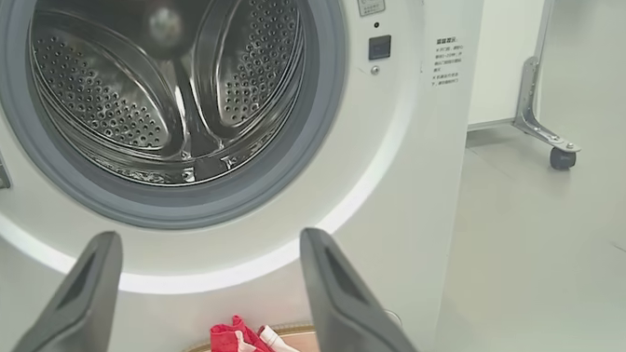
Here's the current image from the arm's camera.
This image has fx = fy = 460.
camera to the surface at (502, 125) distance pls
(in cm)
About 131.2 centimeters
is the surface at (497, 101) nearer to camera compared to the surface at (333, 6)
No
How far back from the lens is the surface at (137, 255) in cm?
About 47.9 centimeters
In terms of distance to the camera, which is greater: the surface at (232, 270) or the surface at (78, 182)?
The surface at (232, 270)
